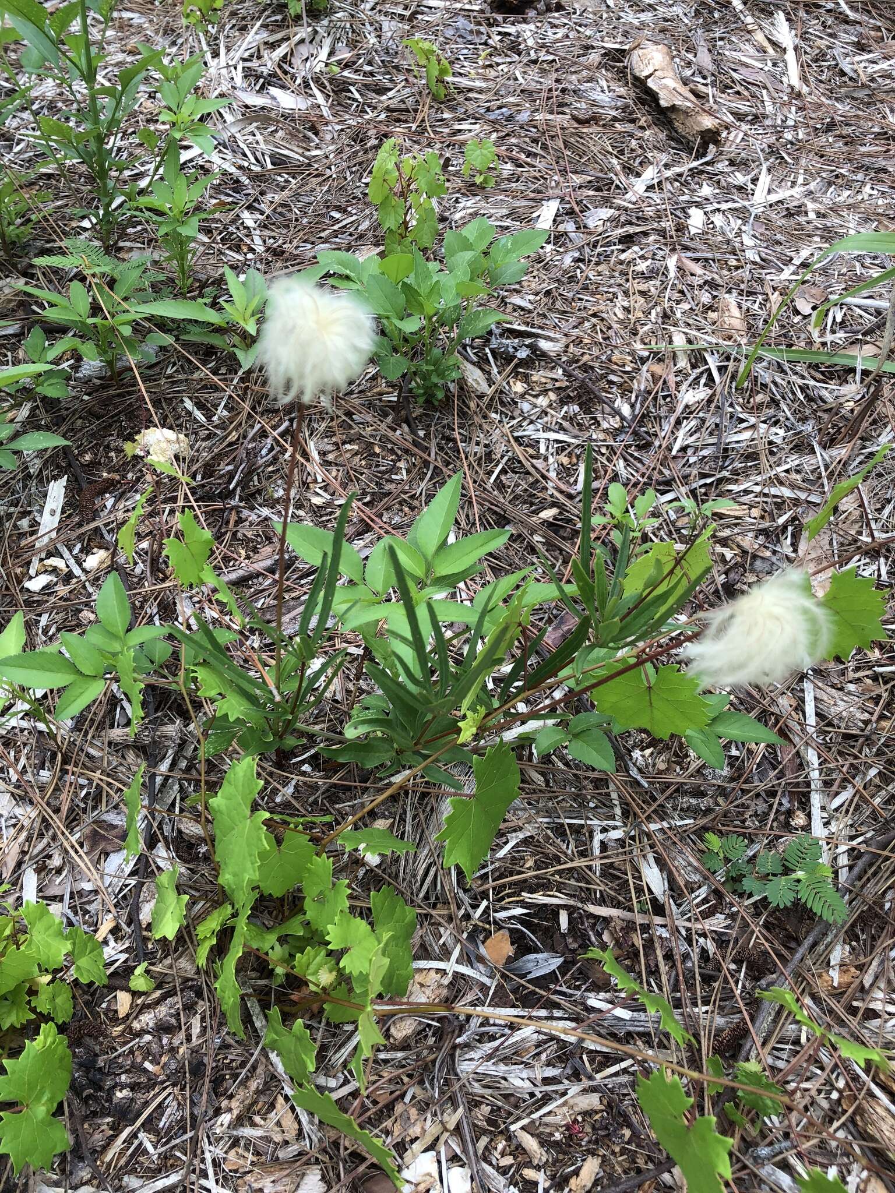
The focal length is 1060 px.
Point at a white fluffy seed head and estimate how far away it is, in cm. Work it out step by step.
Location: (763, 635)
Edge pixels: (694, 672), (820, 604)
Apparent span = √((820 − 694)² + (672 − 604)²) = 143 px
Actual span ≈ 4.9 cm
Distance from the camera = focal length × actual span / apparent span = 1060 × 4.9 / 143 = 36.3 cm
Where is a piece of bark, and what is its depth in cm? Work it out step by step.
Location: (672, 92)
Edge pixels: (634, 42), (712, 143)
Apparent span = √((712 − 634)² + (143 − 42)²) = 128 px
Actual span ≈ 9.0 cm
Distance from the camera = focal length × actual span / apparent span = 1060 × 9.0 / 128 = 74.5 cm
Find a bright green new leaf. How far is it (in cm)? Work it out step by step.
Location: (239, 830)
Edge pixels: (239, 761), (239, 907)
Apparent span = 907 − 761 = 146 px
Actual span ≈ 5.3 cm
Distance from the camera = focal length × actual span / apparent span = 1060 × 5.3 / 146 = 38.5 cm
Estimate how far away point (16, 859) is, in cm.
45.7
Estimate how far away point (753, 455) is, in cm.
59.3
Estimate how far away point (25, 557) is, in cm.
54.2
